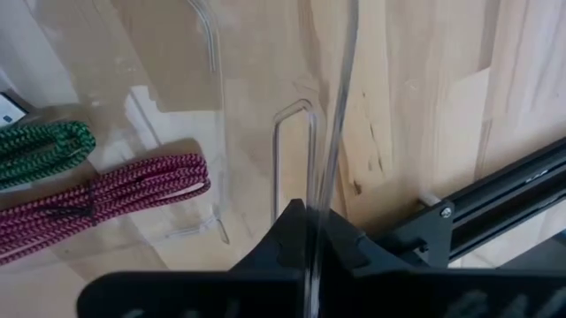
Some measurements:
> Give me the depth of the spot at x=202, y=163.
0.172 m.
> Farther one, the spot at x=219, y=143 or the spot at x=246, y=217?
The spot at x=246, y=217.
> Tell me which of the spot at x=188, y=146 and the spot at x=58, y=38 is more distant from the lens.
The spot at x=188, y=146.
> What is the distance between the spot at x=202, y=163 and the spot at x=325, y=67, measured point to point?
0.094 m.
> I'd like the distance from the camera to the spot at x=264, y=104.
0.171 m.
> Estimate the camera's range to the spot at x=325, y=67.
0.174 m.
